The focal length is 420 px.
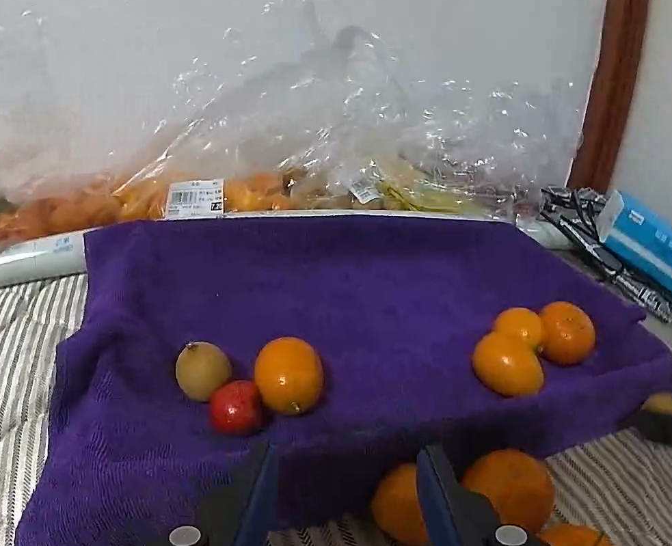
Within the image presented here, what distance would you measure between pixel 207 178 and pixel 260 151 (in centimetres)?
5.8

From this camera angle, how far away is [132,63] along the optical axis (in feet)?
1.108

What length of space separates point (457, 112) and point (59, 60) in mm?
412

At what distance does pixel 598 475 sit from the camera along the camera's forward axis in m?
0.168

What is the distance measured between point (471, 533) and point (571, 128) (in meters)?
0.741

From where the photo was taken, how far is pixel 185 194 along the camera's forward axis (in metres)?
0.358

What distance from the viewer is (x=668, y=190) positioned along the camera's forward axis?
52.0cm

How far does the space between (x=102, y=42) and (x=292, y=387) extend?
38.2cm

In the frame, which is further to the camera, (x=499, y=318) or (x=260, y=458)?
(x=499, y=318)

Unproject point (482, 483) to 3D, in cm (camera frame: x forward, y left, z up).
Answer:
(13.6, -5.6, -7.7)

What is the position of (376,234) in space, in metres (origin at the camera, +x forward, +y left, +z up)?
(0.332, -0.032, 0.031)

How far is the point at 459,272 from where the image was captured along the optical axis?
1.106 feet

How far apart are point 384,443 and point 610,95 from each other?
0.738 m

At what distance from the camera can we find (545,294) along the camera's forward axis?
0.311m

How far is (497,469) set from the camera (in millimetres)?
139

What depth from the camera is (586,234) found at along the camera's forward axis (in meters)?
0.427

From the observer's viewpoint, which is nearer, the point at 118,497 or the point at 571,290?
the point at 118,497

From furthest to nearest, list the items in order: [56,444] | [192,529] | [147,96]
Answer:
[147,96] > [56,444] > [192,529]

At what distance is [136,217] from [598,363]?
1.284 ft

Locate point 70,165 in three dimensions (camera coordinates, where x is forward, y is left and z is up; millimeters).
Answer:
(342, 256, 117)

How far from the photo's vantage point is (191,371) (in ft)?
0.572

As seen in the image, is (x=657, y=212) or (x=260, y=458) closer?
(x=260, y=458)

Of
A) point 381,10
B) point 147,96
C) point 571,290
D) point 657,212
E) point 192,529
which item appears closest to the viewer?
point 192,529
